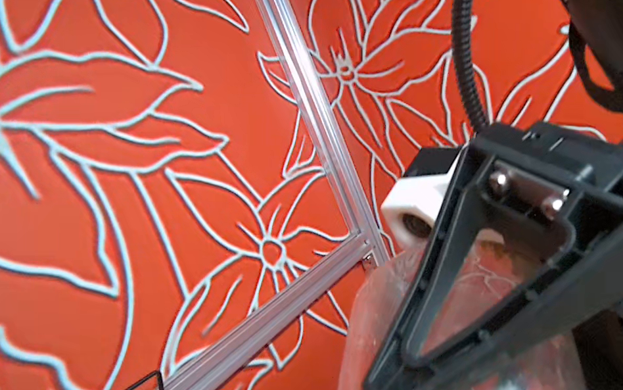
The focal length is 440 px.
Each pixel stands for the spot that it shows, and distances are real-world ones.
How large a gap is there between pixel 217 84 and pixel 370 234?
1.055ft

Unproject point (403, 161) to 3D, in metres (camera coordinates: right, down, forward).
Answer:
(0.152, -0.052, 0.707)

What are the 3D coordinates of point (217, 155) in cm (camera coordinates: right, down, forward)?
(-10.5, -4.6, 60.5)

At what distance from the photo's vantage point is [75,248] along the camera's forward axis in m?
0.472

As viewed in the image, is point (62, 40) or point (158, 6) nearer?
point (62, 40)

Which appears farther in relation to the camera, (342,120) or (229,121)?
(342,120)

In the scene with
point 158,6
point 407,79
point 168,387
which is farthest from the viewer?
point 407,79

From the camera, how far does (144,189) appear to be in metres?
0.529

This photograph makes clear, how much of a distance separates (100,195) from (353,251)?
36.0cm

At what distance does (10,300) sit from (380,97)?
0.483 m

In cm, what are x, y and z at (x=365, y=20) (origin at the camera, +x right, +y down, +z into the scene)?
(8.6, -25.1, 68.0)

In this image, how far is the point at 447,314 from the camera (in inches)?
5.48

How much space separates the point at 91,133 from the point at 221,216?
0.497ft

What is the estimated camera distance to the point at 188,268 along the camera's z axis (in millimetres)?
543

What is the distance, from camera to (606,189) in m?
0.117

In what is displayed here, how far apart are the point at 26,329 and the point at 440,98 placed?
1.675 ft

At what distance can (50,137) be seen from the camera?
0.480 m

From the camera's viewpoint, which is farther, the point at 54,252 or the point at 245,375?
the point at 245,375

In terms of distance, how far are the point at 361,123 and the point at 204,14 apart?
0.849 ft

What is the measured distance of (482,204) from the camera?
149mm

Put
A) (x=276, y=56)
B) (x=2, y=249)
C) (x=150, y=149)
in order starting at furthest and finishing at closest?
(x=276, y=56) → (x=150, y=149) → (x=2, y=249)

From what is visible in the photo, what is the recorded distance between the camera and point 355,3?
683 millimetres

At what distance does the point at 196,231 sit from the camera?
560mm
